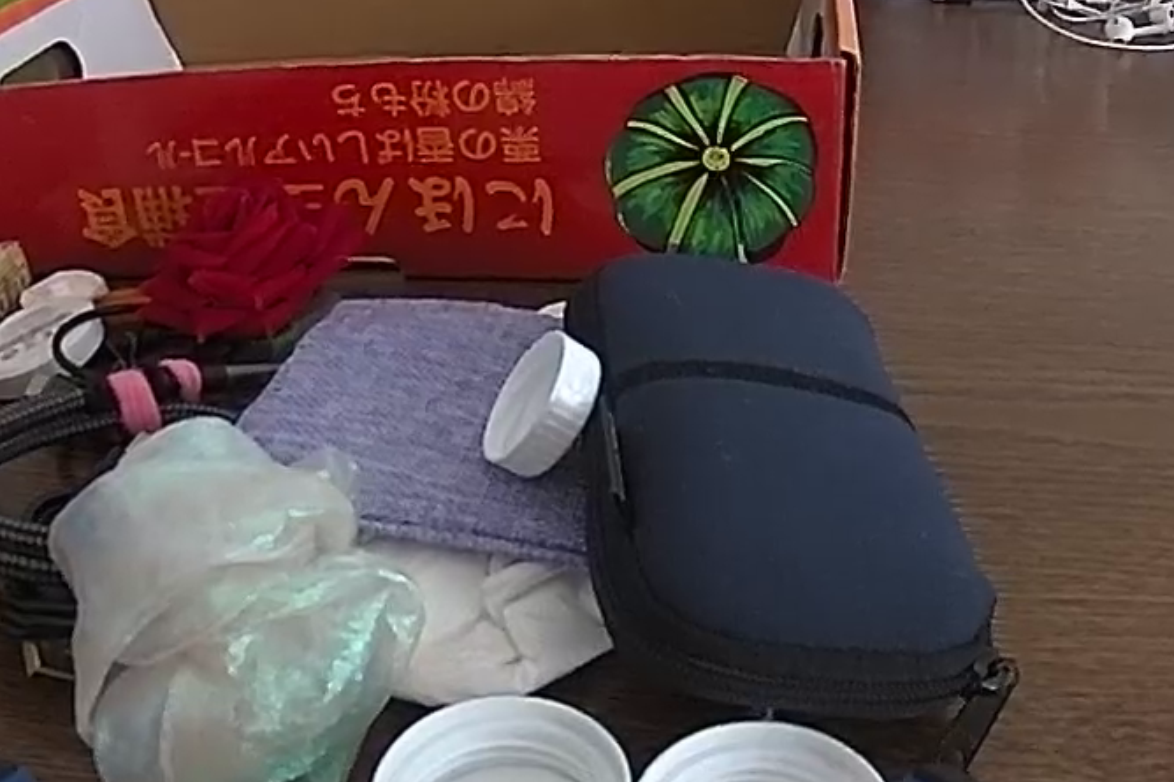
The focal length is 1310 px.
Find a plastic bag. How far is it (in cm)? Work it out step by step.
Location: (238, 652)
Endpoints: (72, 641), (414, 589)
Apparent size = √((414 - 72)² + (641 - 589)²) = 346 px
Physical size ≈ 5.8 cm
Depth = focal length × physical size / apparent size = 1310 × 5.8 / 346 = 22.0 cm
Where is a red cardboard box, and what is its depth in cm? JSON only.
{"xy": [521, 97], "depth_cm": 35.1}
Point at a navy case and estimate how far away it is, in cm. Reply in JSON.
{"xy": [775, 542], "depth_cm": 21.2}
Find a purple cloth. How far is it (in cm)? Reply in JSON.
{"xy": [394, 382], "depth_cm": 29.4}
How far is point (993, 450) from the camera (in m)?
0.296
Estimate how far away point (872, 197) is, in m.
0.426
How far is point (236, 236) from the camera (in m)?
0.345
